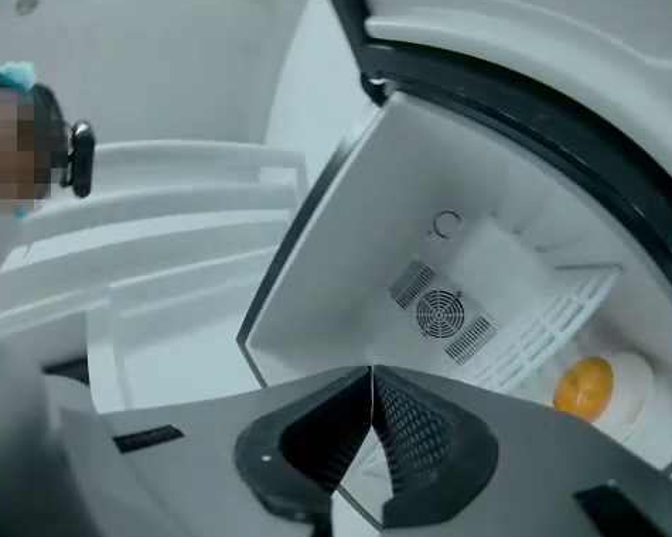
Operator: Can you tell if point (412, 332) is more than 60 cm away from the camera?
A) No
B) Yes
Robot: A) No
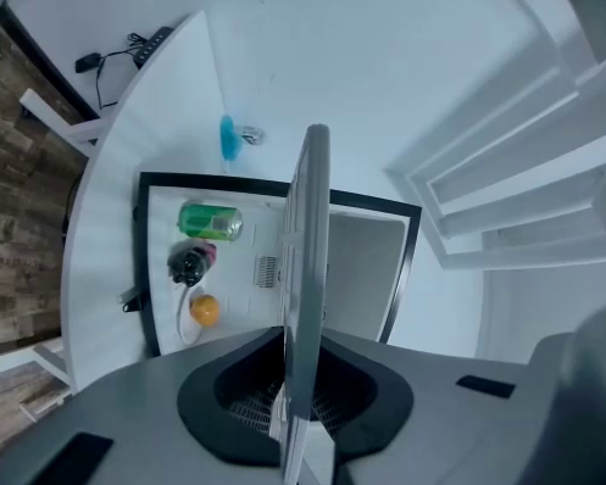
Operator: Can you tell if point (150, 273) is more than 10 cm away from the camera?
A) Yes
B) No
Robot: A) Yes
